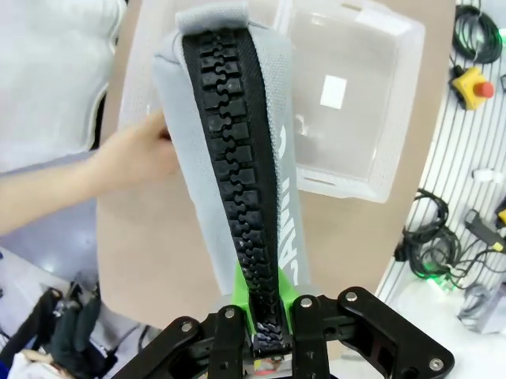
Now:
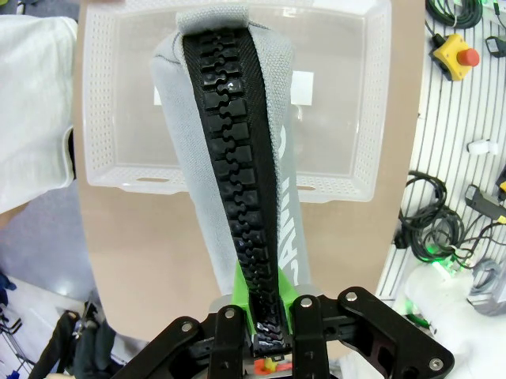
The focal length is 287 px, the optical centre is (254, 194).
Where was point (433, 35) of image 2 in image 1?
[454, 65]
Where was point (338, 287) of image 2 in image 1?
[339, 287]
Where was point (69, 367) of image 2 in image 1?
[45, 344]
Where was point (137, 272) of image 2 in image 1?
[145, 248]
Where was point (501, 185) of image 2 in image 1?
[500, 214]
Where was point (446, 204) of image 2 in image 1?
[446, 224]
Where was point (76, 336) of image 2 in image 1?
[56, 315]
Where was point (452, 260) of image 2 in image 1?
[446, 278]
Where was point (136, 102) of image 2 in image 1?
hidden
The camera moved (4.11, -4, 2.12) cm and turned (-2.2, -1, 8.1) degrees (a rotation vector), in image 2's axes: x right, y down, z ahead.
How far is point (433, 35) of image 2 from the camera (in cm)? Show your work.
In image 1: (454, 65)
Lens distortion: too large to triangulate
Depth ≈ 45.2 cm
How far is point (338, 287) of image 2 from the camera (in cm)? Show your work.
In image 1: (339, 287)
Lens distortion: too large to triangulate
Depth ≈ 51.9 cm
